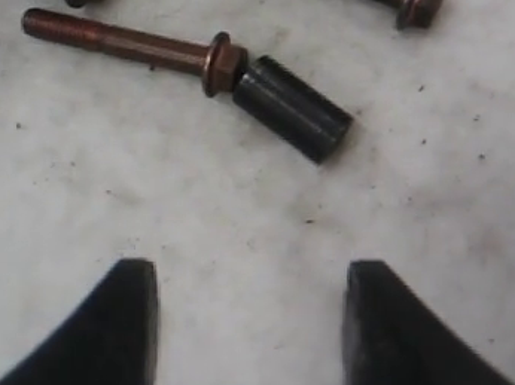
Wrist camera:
Edge to edge, the lone sleeve spans 0.018 m.
The longest measurement of the lone sleeve is around 0.036 m.
The lone sleeve lies at roughly 0.216 m from the camera.
